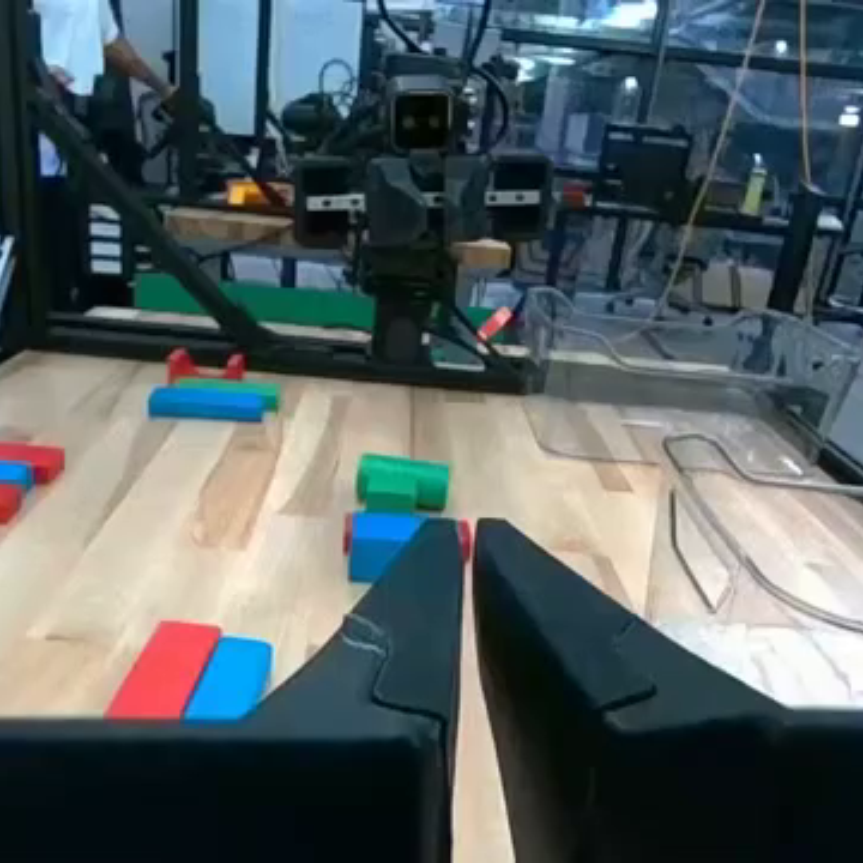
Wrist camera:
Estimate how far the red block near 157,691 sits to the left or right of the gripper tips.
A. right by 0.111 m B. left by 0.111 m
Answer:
B
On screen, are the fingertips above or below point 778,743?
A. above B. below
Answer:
A
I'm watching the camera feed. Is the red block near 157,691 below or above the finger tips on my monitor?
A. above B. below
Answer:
B
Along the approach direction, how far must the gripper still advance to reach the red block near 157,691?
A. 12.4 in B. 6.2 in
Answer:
B
